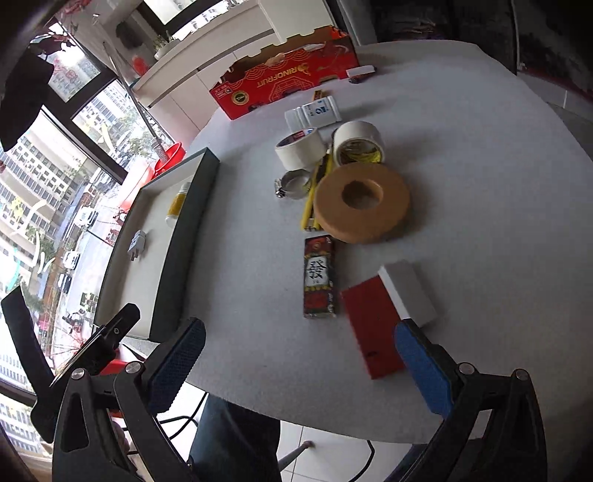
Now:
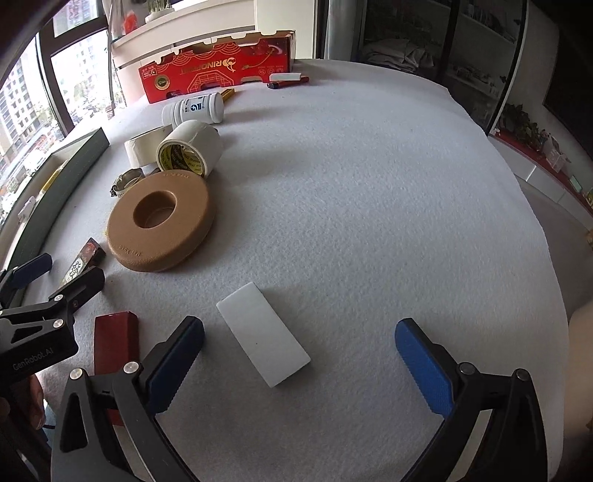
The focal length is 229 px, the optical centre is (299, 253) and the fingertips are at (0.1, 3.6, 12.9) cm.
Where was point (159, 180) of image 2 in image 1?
[349, 171]
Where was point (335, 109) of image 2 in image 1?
[424, 94]
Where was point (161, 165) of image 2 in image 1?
[338, 161]
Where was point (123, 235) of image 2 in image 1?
[348, 220]
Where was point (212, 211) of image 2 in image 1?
[408, 188]
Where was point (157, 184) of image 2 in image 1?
[350, 175]
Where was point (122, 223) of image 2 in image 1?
[340, 210]
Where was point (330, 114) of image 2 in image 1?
[425, 100]
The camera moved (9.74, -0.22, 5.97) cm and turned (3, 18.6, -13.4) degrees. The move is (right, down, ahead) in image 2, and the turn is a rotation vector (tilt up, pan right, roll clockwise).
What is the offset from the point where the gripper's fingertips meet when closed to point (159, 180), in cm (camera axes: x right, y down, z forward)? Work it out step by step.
In image 1: (349, 171)
Lens distortion: too large to triangulate
Estimated depth ≈ 14.1 cm
Right of the camera ≈ -10.4 cm
Down from the camera ≈ -5.5 cm
From the fingertips = (right, down, depth) − fingertips = (-10.4, -5.5, 14.1) − (0.1, 3.6, 12.9) = (-10.5, -9.1, 1.2) cm
Is that point where the fingertips would close? no
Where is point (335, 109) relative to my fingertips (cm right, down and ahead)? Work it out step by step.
In image 1: (424, 94)
Lens distortion: too large to triangulate
Estimated depth ≈ 24.2 cm
Right of the camera ≈ 4.5 cm
Down from the camera ≈ -18.0 cm
From the fingertips = (right, down, depth) − fingertips = (4.5, -18.0, 24.2) − (0.1, 3.6, 12.9) = (4.4, -21.6, 11.3) cm
Is that point where the fingertips would close? no
